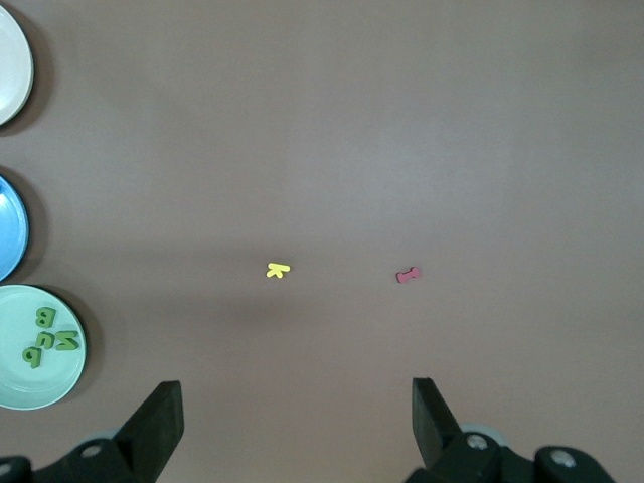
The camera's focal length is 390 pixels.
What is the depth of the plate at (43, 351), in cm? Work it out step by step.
True size: about 18.4 cm
Opposite edges: (43, 290), (43, 407)
Size in the image = 407 - 290 = 117 px
Distance from the camera = focal length * true size / size in the image = 390 * 18.4 / 117 = 61.3 cm
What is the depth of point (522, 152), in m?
0.582
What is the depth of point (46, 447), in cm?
63.6
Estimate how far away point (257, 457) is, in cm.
63.4
